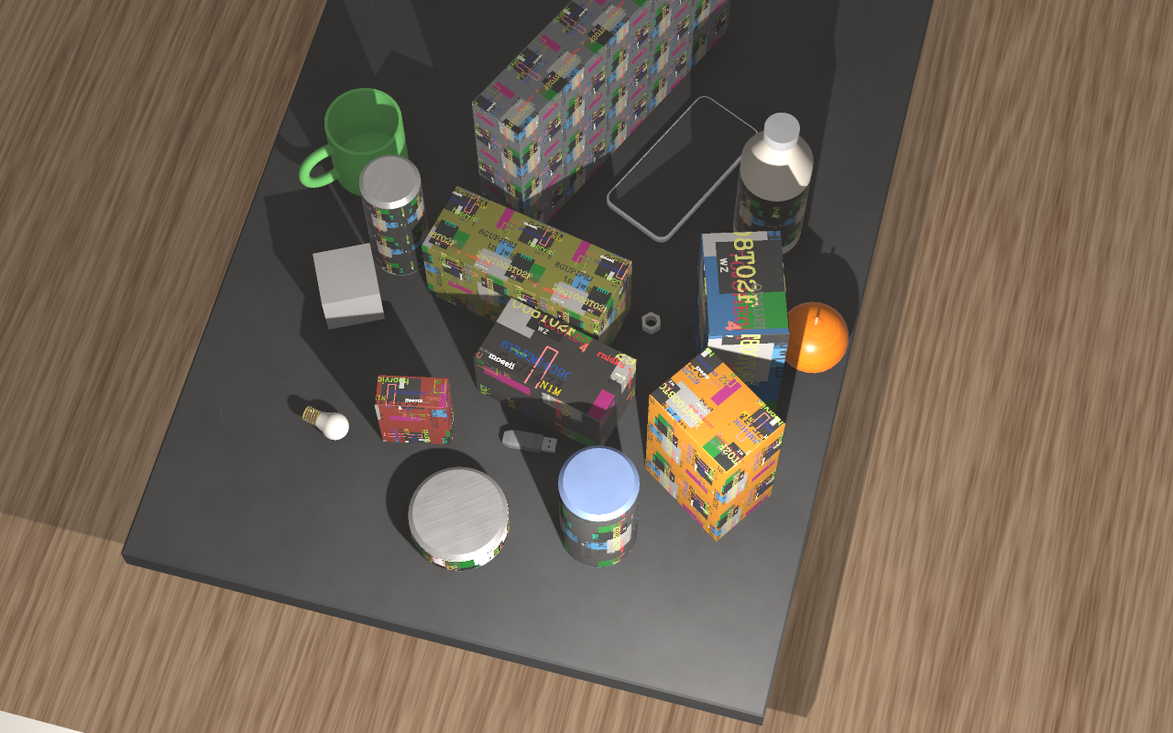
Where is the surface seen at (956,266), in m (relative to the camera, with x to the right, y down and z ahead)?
(0.485, -0.132, 2.824)

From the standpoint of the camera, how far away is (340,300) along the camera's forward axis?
6.199 ft

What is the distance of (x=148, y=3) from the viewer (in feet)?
9.841

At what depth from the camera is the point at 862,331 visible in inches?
109.69

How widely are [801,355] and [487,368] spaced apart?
10.77 inches

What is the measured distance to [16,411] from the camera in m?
2.746

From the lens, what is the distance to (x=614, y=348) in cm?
184.6

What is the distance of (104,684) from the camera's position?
2.597 m

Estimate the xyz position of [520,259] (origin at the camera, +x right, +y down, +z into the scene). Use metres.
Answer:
(-0.057, -0.092, 1.856)

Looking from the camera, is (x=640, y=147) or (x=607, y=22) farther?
(x=640, y=147)

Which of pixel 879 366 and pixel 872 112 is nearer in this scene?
pixel 872 112

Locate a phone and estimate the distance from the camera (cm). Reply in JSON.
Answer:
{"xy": [681, 169], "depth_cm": 199.1}

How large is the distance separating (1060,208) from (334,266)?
1.286 meters

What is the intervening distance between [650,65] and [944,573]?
96.0cm

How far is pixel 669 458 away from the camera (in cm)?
180.1

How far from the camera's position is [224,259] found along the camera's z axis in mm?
2834

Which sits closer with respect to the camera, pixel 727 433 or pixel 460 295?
pixel 727 433

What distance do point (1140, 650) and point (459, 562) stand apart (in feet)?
3.694
